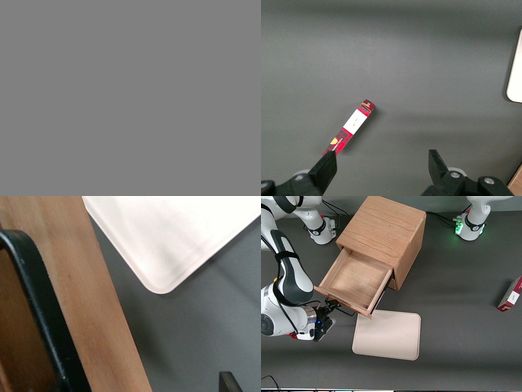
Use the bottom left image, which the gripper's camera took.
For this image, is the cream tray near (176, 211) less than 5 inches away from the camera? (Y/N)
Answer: N
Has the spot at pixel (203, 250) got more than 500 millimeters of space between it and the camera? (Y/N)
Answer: N
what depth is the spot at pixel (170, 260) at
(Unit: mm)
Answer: approx. 362 millimeters
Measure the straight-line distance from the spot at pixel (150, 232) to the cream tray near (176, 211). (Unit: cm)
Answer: approx. 5.1 centimeters
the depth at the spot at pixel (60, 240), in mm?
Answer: approx. 193 millimeters
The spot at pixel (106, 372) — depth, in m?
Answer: approx. 0.185 meters
